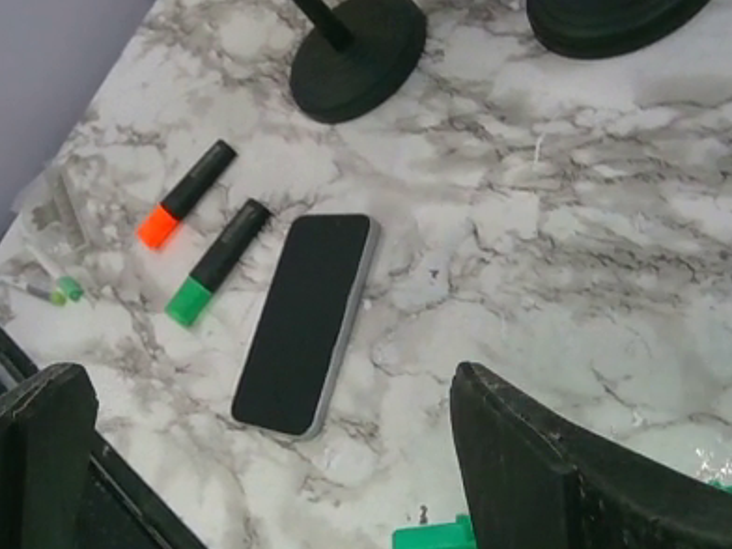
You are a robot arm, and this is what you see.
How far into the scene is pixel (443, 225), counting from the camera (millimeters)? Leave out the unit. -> 446
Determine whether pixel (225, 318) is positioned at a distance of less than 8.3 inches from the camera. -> No
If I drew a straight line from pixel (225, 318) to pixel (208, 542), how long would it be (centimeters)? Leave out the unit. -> 15.3
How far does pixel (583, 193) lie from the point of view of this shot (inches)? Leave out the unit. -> 16.0
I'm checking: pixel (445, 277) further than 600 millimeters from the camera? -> No
